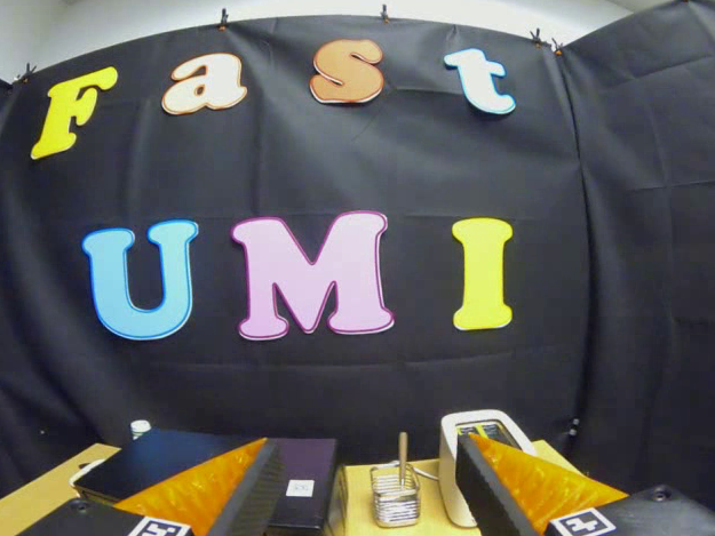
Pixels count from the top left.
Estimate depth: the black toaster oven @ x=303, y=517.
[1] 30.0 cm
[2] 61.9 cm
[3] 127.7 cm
[1] 30.0 cm
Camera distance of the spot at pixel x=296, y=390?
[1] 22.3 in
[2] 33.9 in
[2] 33.9 in
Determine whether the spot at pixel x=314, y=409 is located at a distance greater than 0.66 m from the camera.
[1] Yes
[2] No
[1] Yes
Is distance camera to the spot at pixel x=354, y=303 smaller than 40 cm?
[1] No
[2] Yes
[1] No
